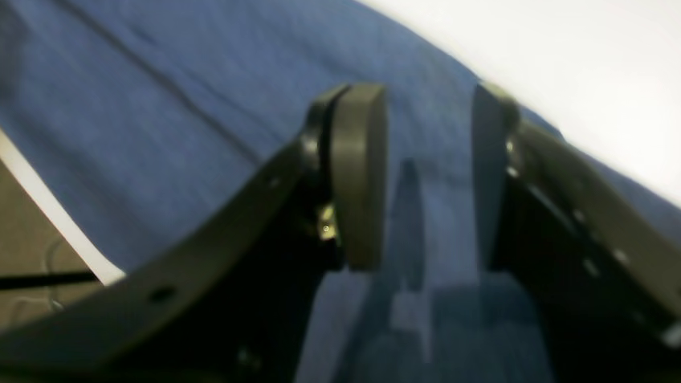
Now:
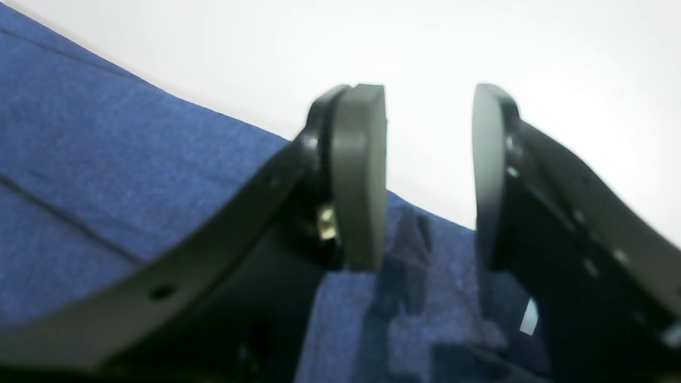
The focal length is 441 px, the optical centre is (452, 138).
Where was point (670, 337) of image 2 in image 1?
on the gripper
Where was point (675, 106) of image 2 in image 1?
out of view
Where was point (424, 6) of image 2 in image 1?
out of view
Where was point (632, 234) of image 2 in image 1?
on the gripper
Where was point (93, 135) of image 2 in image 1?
[203, 1]
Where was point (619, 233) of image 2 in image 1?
on the gripper
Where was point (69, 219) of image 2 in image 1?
[172, 85]
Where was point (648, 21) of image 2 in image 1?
out of view
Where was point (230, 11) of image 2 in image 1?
out of view
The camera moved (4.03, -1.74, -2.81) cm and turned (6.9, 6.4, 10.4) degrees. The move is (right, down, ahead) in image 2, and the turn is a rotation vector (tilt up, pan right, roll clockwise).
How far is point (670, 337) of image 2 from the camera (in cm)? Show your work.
Same point in image 1: it moves with the camera, so can't triangulate
Estimated depth ≈ 5.1 cm
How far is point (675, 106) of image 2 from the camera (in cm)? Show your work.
Same point in image 1: out of view, so can't triangulate
Estimated depth ≈ 21.1 cm
